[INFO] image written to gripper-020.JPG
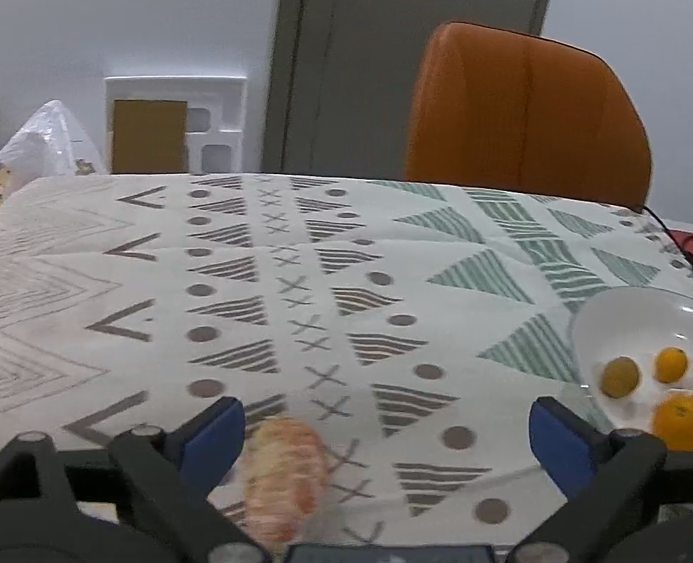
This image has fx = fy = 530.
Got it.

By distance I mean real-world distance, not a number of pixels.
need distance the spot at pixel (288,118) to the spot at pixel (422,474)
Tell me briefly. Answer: Estimated: 60.6 inches.
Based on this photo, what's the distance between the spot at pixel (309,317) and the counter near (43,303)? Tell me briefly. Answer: Just about 6.9 inches.
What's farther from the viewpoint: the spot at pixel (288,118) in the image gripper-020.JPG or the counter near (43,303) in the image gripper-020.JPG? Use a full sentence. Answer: The spot at pixel (288,118) in the image gripper-020.JPG is farther.
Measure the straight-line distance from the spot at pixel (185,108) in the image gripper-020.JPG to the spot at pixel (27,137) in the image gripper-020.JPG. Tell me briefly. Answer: Roughly 19.9 inches.
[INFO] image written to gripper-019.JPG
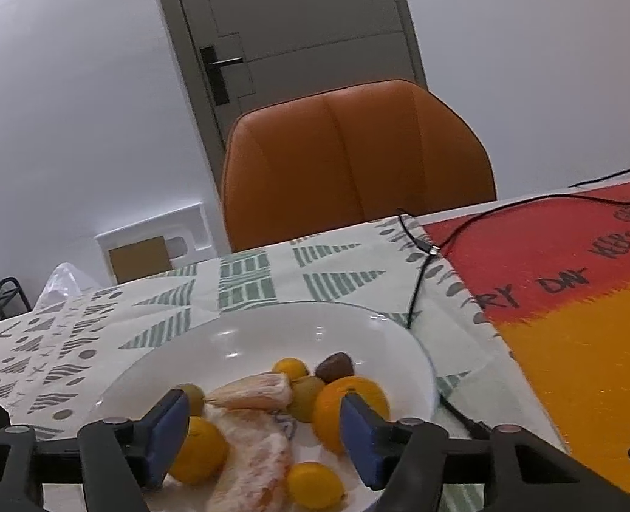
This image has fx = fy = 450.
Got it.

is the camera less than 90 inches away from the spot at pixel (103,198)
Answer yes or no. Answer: Yes
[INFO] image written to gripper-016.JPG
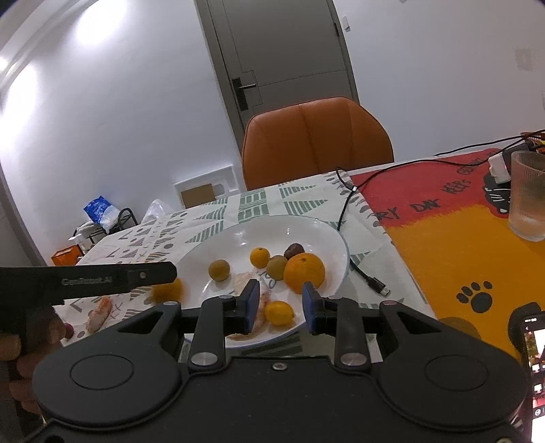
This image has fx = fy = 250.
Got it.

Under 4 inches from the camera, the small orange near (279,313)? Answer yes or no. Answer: No
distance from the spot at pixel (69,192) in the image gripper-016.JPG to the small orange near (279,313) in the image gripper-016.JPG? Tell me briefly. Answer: Just about 95.4 inches.
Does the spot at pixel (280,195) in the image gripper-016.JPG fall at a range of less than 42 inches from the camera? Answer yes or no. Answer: Yes
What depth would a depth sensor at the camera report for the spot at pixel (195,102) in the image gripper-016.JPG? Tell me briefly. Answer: I'd say 59.0 inches.
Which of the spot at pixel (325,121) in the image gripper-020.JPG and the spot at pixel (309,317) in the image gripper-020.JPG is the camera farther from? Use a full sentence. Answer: It would be the spot at pixel (325,121) in the image gripper-020.JPG.
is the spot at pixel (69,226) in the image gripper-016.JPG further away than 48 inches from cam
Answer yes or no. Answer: Yes
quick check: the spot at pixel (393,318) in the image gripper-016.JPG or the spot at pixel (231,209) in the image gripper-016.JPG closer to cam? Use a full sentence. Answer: The closer one is the spot at pixel (393,318) in the image gripper-016.JPG.
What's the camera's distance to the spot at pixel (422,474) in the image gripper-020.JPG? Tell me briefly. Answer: That's 9.4 inches.
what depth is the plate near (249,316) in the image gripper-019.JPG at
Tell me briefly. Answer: I'd say 12.6 inches.
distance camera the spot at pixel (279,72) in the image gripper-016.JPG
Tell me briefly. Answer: I'd estimate 56.9 inches.
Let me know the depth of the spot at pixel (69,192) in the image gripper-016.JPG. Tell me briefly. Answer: Its depth is about 66.4 inches.
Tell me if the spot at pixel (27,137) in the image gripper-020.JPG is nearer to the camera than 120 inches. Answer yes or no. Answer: Yes
